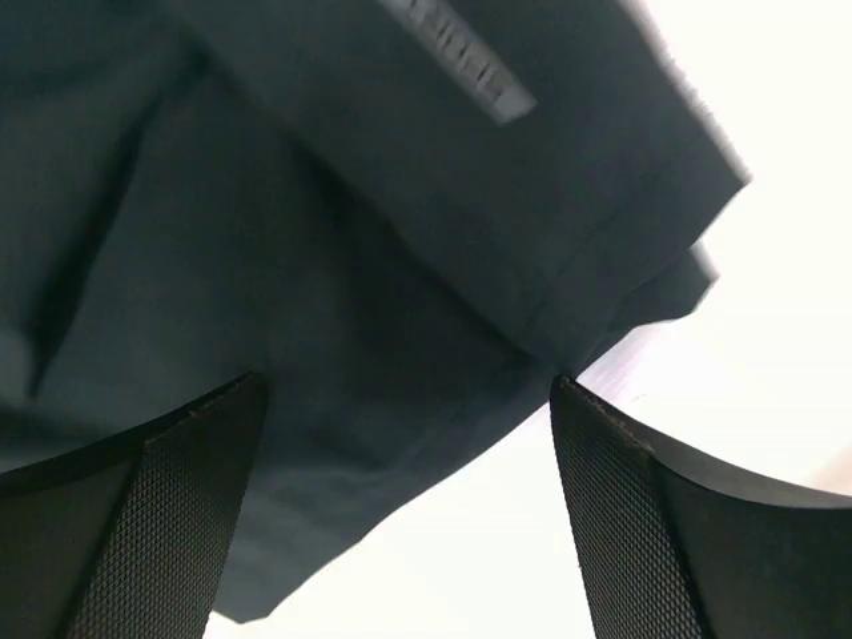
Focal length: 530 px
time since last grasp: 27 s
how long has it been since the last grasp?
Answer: 27 seconds
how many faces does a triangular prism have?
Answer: five faces
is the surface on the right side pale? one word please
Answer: yes
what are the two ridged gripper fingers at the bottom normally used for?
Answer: they're used for gripping and picking things up.
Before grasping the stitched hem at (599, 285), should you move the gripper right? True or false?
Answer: True
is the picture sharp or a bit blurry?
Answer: a bit blurry
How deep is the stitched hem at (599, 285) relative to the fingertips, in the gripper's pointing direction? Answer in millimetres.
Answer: 16
